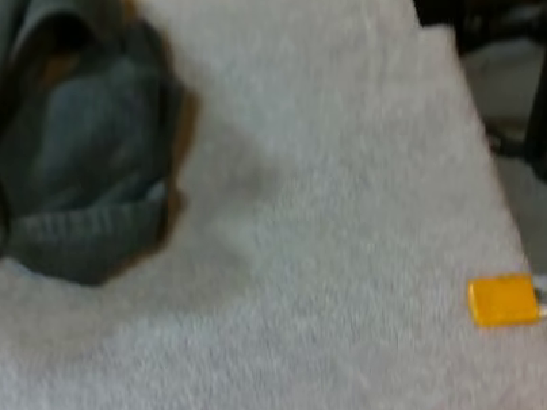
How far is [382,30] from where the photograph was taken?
1.668 feet

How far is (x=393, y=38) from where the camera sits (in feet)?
1.655

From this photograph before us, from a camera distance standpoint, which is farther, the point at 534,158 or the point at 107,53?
the point at 534,158

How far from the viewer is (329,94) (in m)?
0.487

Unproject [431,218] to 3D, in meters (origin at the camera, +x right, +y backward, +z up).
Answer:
(0.084, -0.439, -0.007)

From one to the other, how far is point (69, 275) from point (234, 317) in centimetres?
9.0

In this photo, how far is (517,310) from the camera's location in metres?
0.407

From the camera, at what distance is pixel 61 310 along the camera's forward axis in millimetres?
429

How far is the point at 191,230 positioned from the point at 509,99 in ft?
2.681

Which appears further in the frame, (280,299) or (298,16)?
(298,16)

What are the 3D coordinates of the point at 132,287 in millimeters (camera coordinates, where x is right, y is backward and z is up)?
(-75, -432, -44)

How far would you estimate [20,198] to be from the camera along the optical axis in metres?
0.443

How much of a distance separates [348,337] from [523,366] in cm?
8.4

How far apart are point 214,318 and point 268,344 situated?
1.25 inches

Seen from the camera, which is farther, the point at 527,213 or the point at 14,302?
the point at 527,213

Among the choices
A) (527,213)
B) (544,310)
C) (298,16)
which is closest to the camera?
(544,310)

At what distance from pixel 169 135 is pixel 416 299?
0.164m

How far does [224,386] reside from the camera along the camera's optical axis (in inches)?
15.81

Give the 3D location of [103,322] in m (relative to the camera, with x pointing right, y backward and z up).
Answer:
(-0.088, -0.423, -0.061)

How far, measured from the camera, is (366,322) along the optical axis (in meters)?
0.412

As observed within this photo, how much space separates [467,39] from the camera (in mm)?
539

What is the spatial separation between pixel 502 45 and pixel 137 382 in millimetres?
950

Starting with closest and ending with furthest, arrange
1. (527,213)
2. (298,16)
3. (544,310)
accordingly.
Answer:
1. (544,310)
2. (298,16)
3. (527,213)
